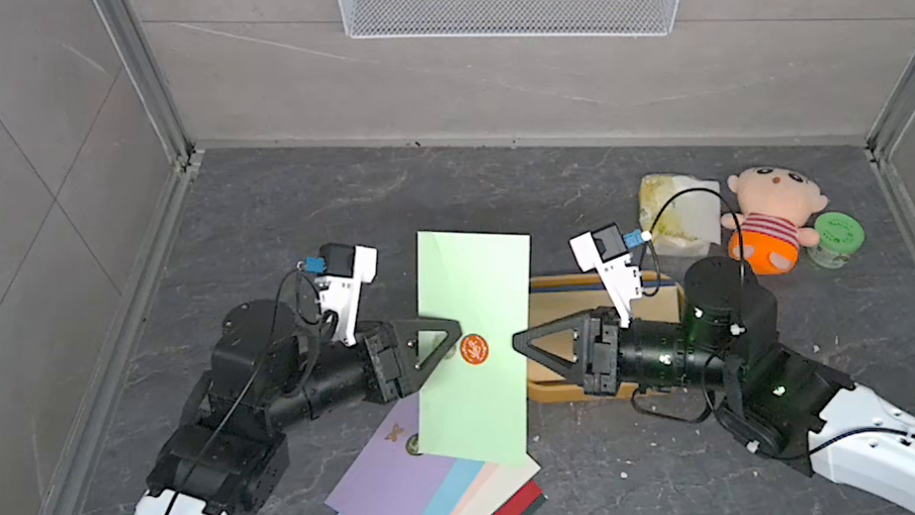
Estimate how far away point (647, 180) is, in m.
1.132
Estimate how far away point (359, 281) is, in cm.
66.7
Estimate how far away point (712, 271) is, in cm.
59.9
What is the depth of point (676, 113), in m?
1.238
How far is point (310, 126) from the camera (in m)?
1.237
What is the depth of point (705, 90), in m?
1.194
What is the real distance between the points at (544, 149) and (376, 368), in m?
0.670
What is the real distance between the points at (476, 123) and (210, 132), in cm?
45.2
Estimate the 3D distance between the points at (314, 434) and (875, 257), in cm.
83.0
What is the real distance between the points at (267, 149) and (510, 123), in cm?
40.6
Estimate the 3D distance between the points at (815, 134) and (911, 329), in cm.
39.0
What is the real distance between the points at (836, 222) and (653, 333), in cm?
56.2
